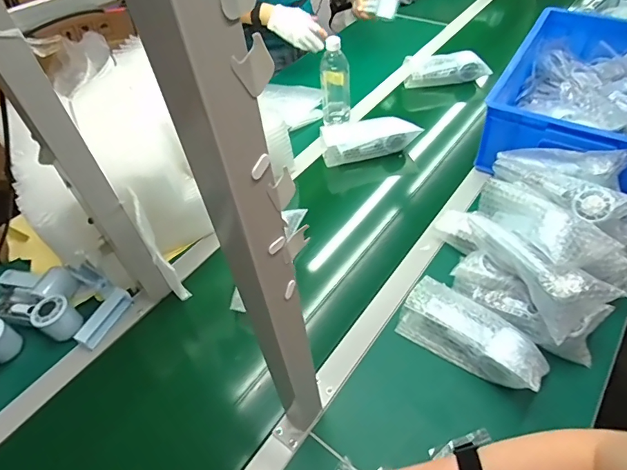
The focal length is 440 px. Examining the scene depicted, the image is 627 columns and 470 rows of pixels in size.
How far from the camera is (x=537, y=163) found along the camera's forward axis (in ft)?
2.421

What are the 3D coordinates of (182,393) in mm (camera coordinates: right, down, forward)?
(-303, 366, 1040)

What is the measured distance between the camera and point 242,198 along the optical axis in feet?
0.913

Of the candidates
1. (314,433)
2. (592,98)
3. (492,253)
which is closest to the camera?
(314,433)

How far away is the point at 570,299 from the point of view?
22.45 inches

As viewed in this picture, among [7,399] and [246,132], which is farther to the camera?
[7,399]

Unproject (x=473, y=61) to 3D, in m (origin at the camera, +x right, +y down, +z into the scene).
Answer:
(0.414, -0.450, 1.100)

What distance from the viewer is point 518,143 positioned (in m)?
0.814

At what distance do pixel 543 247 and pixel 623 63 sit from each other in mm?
692

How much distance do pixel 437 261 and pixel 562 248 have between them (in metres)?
0.236

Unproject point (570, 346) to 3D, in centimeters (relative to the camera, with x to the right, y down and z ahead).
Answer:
(36.1, 15.6, 61.9)

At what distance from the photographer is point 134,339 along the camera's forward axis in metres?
0.872

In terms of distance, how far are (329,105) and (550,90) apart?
1.683 feet

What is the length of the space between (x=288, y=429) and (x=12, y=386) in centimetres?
46.7

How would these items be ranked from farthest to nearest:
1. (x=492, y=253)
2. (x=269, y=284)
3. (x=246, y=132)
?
(x=492, y=253), (x=269, y=284), (x=246, y=132)

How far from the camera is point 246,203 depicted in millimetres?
284

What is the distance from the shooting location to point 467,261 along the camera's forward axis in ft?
2.282

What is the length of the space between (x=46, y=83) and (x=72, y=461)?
88.3cm

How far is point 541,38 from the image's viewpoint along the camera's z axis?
1021 millimetres

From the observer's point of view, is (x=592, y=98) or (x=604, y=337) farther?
(x=592, y=98)

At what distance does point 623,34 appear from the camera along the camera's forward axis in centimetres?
95.3

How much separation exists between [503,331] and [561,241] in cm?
14.6
